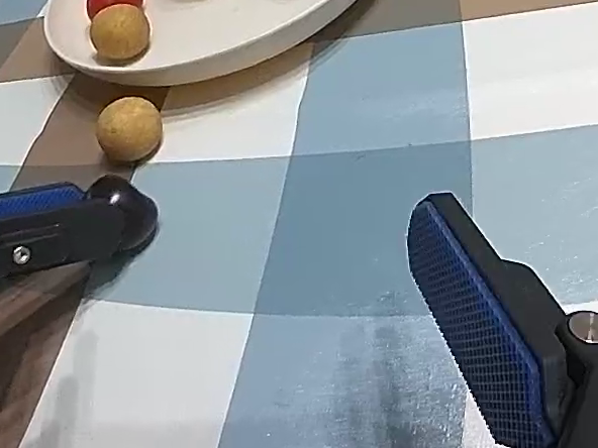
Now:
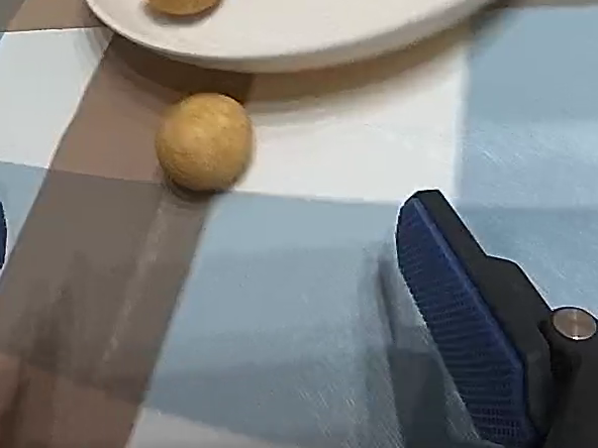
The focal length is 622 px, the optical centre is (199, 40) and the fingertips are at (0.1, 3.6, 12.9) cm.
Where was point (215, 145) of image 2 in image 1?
[133, 125]
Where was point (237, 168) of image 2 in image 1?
[150, 143]
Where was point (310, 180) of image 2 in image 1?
[200, 150]
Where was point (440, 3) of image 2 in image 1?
[282, 26]
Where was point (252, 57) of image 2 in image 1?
[158, 69]
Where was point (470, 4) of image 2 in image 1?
[305, 28]
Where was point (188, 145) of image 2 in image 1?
[116, 125]
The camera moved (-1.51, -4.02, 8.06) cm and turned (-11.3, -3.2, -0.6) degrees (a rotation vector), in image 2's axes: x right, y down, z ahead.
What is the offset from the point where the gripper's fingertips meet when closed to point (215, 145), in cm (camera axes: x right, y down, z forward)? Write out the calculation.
Same point in image 1: (133, 125)
Lens distortion: small
Without the rotation = (133, 125) rotated by (11.3, 3.2, 0.6) degrees = (168, 1)
Parallax in y = 1 - 145 = -144 px
Pixels from centre = 1 - 40 = -39 px
Depth = (focal length * move down - pixels from centre * move ahead) / parallax = (622 * (-4.02) - (-39) * 8.06) / (-144) = (-2500.44 - (-314.34)) / (-144) = -2186.1 / (-144) = 15.2 cm
Right of the camera = (x - centre x) * depth / focal length = (215 - 199) * 15.2 / 622 = 0.4 cm
Down from the camera = (y - centre y) * depth / focal length = (145 - 40) * 15.2 / 622 = 2.6 cm
From the fingertips = (right, down, depth) - fingertips = (0.4, 2.6, 15.2) - (0.1, 3.6, 12.9) = (0.3, -1.0, 2.3) cm
Between the fingers? no
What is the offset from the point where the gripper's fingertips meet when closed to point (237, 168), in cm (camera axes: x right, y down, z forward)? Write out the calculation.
Same point in image 1: (150, 143)
Lens distortion: small
Without the rotation = (150, 143) rotated by (11.3, 3.2, 0.6) degrees = (185, 19)
Parallax in y = 19 - 168 = -149 px
Pixels from centre = 19 - 40 = -21 px
Depth = (focal length * move down - pixels from centre * move ahead) / parallax = (622 * (-4.02) - (-21) * 8.06) / (-149) = (-2500.44 - (-169.26)) / (-149) = -2331.18 / (-149) = 15.6 cm
Right of the camera = (x - centre x) * depth / focal length = (237 - 199) * 15.6 / 622 = 1.0 cm
Down from the camera = (y - centre y) * depth / focal length = (168 - 40) * 15.6 / 622 = 3.2 cm
From the fingertips = (right, down, depth) - fingertips = (1.0, 3.2, 15.6) - (0.1, 3.6, 12.9) = (0.9, -0.4, 2.7) cm
Between the fingers? no
